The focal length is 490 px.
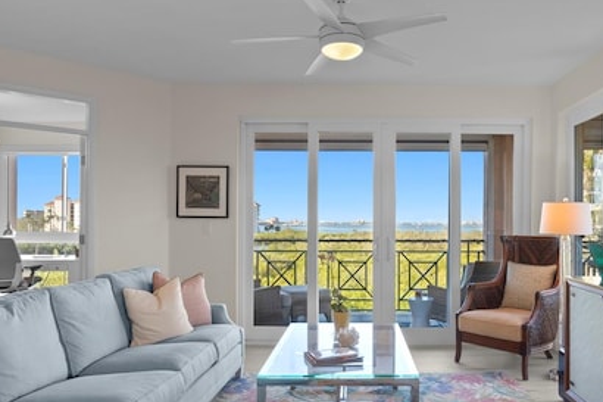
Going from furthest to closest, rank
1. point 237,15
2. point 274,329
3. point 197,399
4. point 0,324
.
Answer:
point 274,329
point 237,15
point 197,399
point 0,324

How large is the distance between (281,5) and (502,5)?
137 cm

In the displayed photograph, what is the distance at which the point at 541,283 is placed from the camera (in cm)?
397

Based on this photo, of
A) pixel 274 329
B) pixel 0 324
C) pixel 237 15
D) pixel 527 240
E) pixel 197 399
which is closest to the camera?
pixel 0 324

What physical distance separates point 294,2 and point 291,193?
2.28 meters

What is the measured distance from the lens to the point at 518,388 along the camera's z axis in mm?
3362

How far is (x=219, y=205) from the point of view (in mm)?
4986

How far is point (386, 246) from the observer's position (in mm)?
4827

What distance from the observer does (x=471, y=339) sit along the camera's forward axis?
387 centimetres

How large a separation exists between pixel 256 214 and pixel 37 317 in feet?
8.80

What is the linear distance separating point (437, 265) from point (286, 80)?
2.36 meters

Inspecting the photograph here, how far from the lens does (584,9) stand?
2.93m

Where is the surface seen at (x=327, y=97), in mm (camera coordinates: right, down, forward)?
(273, -1024, 4928)

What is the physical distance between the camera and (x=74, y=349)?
2758 millimetres

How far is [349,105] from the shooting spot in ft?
16.0

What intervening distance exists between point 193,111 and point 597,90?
12.2ft

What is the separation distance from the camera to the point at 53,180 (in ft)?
20.0

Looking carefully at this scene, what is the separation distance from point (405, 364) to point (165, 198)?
3.31 m

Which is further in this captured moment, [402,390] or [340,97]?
[340,97]

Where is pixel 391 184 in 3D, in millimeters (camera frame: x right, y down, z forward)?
(919, -161, 4847)

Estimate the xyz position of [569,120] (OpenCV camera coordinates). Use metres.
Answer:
(2.51, -0.76, 4.32)

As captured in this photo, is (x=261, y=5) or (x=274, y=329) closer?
(x=261, y=5)

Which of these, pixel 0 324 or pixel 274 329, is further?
pixel 274 329
